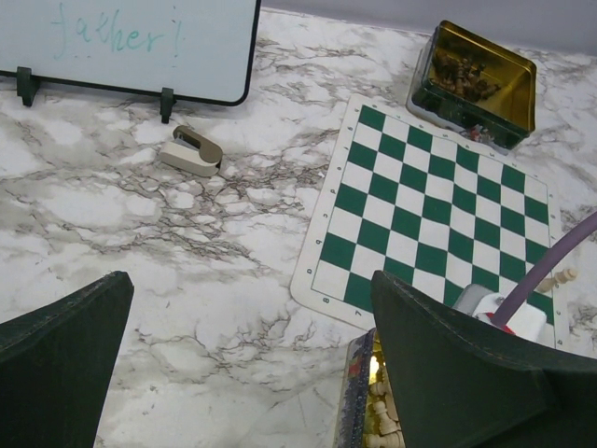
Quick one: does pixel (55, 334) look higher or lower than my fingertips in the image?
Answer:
In the image, pixel (55, 334) appears lower than the fingertips.
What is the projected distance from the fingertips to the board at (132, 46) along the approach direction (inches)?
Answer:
About 14.0 in.
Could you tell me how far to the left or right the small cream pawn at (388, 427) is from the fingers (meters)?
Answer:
I'd say 0.114 m to the right.
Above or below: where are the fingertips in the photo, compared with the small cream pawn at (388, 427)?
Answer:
In the photo, the fingertips are above the small cream pawn at (388, 427).
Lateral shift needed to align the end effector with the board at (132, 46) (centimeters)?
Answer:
Estimate: 14.0 cm to the left.
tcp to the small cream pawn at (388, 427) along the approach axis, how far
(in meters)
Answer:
Close to 0.014 m.
